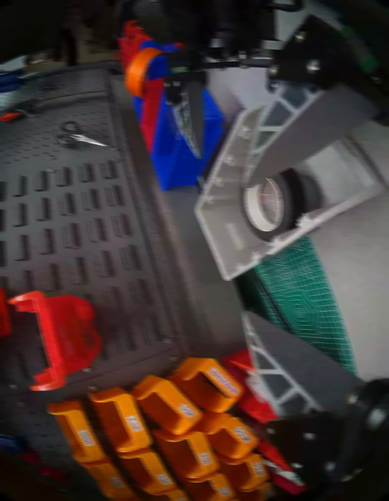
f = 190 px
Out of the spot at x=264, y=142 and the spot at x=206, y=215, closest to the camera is the spot at x=264, y=142.
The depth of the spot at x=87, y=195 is thirty-nine centimetres.
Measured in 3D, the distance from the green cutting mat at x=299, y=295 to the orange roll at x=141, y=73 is fifty-three centimetres.
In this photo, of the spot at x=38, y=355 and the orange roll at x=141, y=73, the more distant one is the orange roll at x=141, y=73.
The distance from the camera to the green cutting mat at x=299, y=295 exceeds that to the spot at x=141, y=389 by seven centimetres.
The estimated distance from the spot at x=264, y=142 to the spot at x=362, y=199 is thirteen centimetres.
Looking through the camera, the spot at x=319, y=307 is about thirty centimetres away.
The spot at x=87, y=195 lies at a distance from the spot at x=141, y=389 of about thirty-nine centimetres.
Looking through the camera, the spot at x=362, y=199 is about fourteen centimetres away.
